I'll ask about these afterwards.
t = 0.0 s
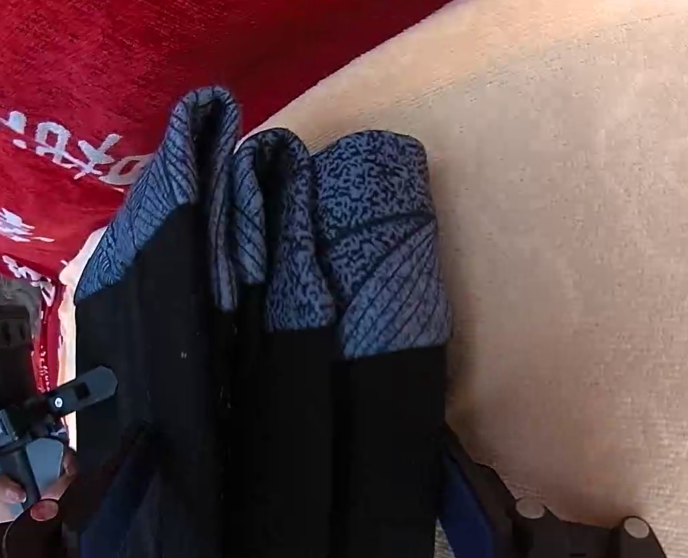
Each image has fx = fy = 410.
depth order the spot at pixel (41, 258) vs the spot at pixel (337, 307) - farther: spot at pixel (41, 258)
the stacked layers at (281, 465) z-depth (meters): 0.085
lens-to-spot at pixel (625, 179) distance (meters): 0.080
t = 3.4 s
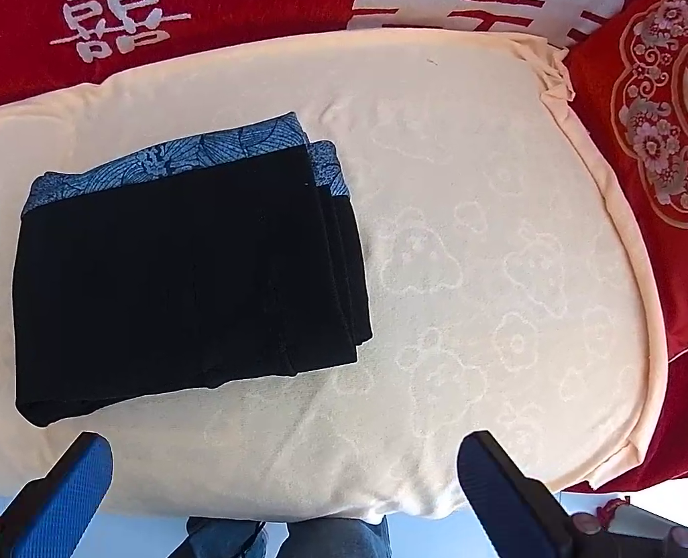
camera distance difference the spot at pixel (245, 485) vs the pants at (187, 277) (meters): 0.046
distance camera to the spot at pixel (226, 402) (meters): 0.323
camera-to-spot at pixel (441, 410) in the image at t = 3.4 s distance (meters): 0.334
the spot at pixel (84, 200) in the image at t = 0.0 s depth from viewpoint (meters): 0.354
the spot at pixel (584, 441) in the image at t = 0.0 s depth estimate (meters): 0.081
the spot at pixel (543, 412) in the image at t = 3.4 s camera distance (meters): 0.337
